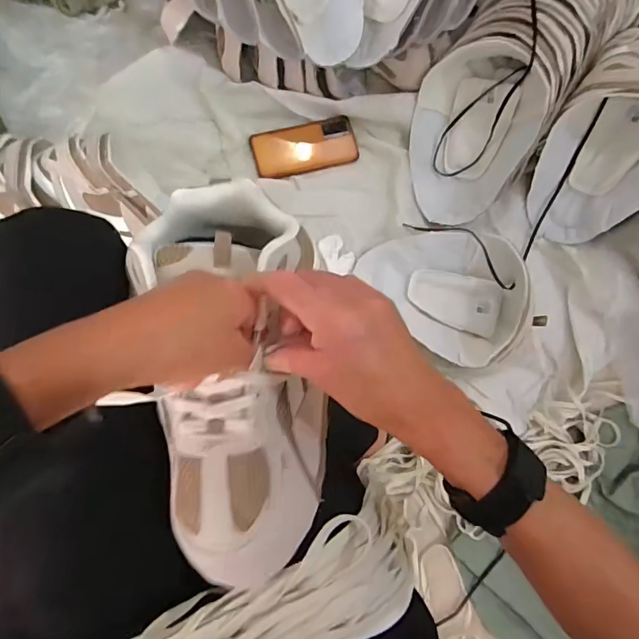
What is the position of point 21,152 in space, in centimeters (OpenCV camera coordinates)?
(-34.8, -19.5, 54.7)

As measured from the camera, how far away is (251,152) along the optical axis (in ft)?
2.42

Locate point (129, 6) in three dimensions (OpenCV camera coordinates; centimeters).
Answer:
(-30.4, -50.0, 75.0)

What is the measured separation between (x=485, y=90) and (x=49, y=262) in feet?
2.20

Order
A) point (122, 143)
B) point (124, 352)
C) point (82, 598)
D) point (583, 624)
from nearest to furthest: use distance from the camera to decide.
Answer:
point (124, 352) < point (583, 624) < point (82, 598) < point (122, 143)

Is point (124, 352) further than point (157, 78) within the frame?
No

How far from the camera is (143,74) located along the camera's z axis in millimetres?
701

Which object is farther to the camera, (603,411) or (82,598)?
(603,411)

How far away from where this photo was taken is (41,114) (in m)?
0.65

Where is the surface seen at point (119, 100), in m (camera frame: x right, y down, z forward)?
(-0.295, -0.322, 0.692)

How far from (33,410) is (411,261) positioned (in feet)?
1.98

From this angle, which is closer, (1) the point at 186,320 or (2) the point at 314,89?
(1) the point at 186,320

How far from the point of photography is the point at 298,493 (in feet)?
1.03

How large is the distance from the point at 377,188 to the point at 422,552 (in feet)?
1.81

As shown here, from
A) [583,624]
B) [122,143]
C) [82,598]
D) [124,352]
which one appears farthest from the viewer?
[122,143]

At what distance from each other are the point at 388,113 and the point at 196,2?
0.31 metres

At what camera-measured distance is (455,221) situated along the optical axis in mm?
743

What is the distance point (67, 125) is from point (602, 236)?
81.5 centimetres

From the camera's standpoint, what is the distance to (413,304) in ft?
2.36

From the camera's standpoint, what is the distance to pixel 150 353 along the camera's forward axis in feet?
0.73

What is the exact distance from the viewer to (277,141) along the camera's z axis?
0.75m

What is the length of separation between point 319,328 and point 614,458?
2.214 feet

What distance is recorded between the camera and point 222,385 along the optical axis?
1.003 feet
